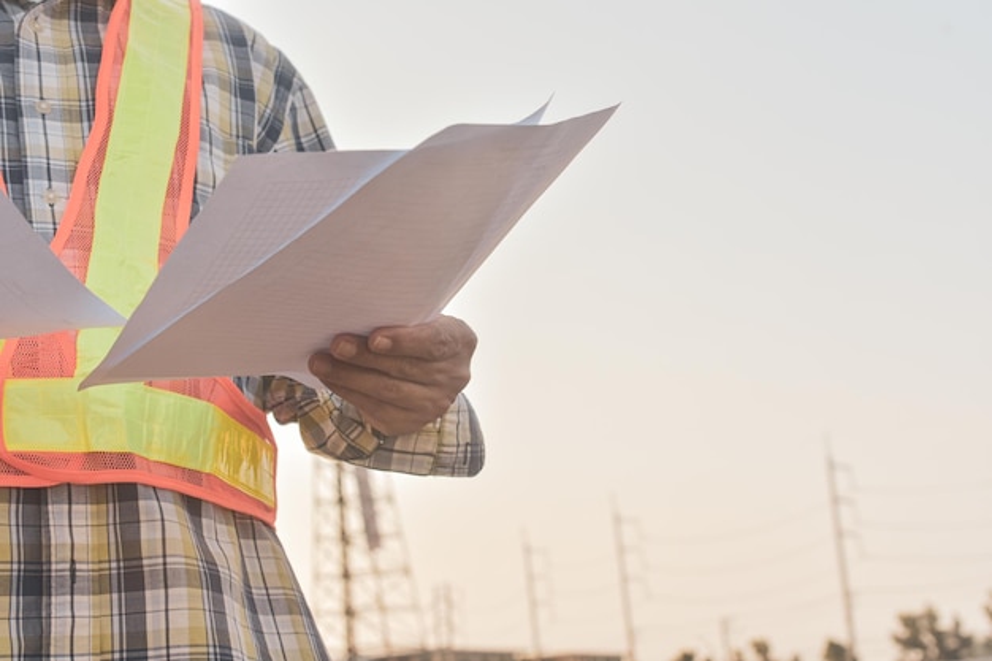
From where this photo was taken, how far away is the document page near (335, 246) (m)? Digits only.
1.38
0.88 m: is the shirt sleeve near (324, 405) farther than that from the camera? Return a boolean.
true
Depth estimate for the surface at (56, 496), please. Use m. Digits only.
1.52
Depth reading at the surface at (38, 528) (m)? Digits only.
1.51
